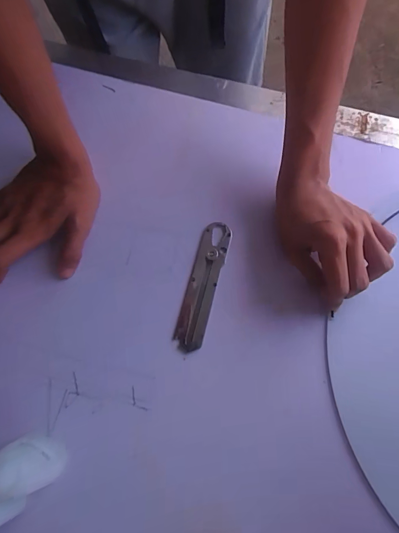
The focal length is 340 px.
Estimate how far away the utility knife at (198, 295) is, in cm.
33.8
